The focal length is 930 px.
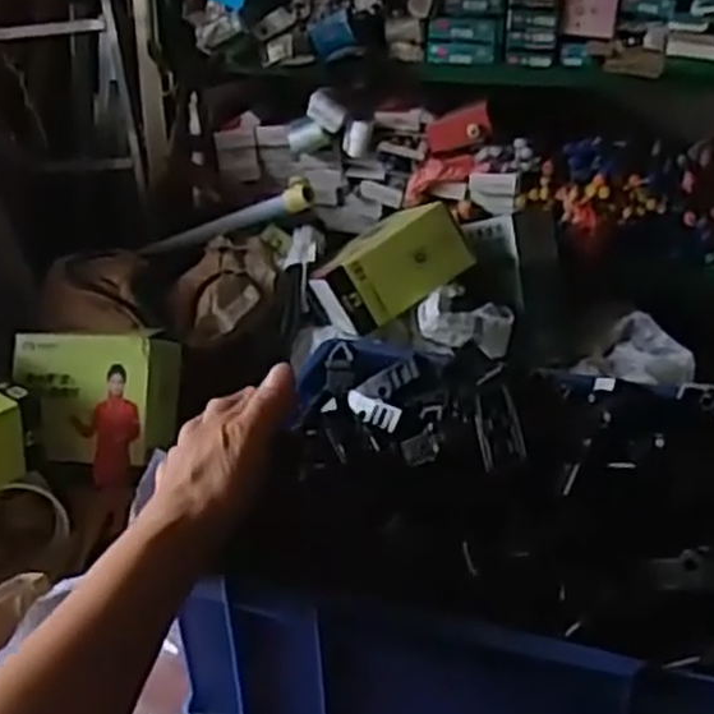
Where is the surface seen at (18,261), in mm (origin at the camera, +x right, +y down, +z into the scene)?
(-692, -196, 1869)

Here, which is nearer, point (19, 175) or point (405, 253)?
point (405, 253)

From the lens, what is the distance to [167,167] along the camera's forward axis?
1925 mm

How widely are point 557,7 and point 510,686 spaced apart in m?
1.435

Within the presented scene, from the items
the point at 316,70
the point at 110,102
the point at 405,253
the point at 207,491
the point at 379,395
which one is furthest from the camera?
the point at 110,102

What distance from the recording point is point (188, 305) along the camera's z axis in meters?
1.600

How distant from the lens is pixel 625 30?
5.312 ft

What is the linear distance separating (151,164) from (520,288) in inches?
34.40

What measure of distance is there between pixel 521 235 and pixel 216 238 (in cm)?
54.4

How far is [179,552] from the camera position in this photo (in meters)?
0.407

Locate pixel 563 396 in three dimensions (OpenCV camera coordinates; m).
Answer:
(0.112, 0.021, 0.511)

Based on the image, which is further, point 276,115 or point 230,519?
point 276,115

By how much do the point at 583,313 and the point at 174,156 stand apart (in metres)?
0.881

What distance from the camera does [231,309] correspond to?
162.9 centimetres

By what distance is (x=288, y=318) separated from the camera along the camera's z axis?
1624 millimetres

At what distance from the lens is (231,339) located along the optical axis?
1.604 meters

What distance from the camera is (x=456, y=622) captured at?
0.451 metres

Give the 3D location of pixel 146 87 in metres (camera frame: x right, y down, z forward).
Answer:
(-0.435, -0.557, 1.896)

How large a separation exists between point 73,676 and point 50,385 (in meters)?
1.190

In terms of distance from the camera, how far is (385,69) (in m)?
1.774

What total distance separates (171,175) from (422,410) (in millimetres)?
1508

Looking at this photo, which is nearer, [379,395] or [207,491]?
[207,491]

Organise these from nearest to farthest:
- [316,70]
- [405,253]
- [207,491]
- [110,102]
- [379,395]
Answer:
[207,491] → [379,395] → [405,253] → [316,70] → [110,102]
